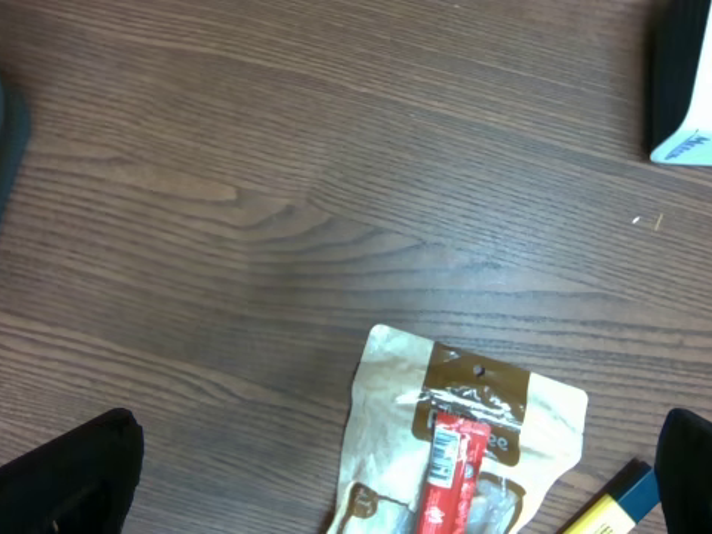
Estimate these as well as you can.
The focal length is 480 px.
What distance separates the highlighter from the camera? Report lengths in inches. The distance from the camera to the highlighter is 12.3 inches.
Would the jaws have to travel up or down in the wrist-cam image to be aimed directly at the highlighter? From the wrist cam's viewpoint, getting the tool on the highlighter means going down.
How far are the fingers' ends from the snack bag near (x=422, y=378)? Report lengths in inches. From the fingertips, the distance to the snack bag near (x=422, y=378) comes to 8.8 inches.
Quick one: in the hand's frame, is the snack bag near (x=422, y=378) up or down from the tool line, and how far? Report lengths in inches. The TCP, moving up or down in the gripper frame to center on the snack bag near (x=422, y=378), needs to go 5.2 inches down.
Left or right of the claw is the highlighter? Relative to the gripper, the highlighter is on the right.
